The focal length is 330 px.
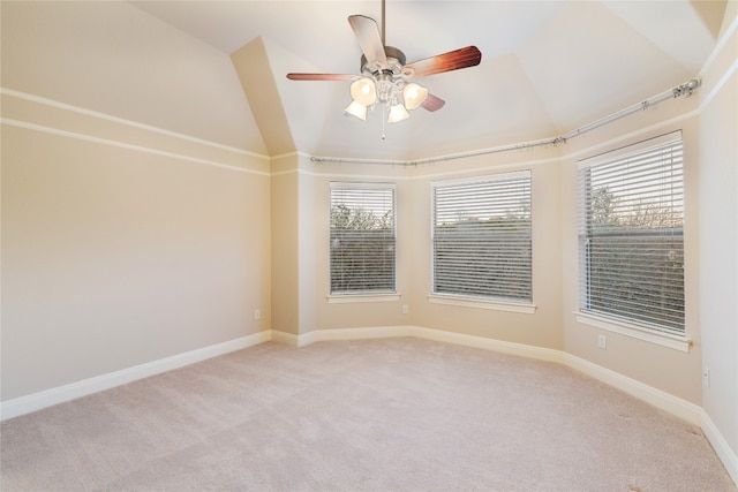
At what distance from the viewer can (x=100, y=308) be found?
301cm

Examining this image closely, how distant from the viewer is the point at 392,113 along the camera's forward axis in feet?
8.12

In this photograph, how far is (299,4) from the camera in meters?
2.56

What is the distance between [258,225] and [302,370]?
1973 mm

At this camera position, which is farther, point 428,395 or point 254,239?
point 254,239

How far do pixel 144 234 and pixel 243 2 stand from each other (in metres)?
2.28

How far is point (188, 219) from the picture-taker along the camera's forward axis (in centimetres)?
363

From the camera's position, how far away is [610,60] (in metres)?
2.62

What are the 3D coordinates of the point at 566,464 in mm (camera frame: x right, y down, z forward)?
(1168, 1294, 1964)

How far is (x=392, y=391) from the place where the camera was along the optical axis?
295 cm

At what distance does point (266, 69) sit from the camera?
127 inches

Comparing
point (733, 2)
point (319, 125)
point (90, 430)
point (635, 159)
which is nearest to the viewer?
point (733, 2)

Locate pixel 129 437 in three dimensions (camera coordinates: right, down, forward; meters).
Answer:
(-1.64, 1.31, 2.28)

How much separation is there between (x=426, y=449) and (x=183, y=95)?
3.70 meters

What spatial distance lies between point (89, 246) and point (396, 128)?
3.40 m

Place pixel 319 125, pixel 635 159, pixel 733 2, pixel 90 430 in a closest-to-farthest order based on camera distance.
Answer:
pixel 733 2 → pixel 90 430 → pixel 635 159 → pixel 319 125

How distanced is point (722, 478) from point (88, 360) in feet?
15.0

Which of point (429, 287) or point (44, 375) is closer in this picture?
point (44, 375)

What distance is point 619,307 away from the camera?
9.80 ft

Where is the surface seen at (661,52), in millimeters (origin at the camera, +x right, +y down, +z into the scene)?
(2076, -1376, 2361)

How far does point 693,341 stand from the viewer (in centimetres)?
239

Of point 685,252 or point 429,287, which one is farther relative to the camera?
point 429,287

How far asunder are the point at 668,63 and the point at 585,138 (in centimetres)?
92
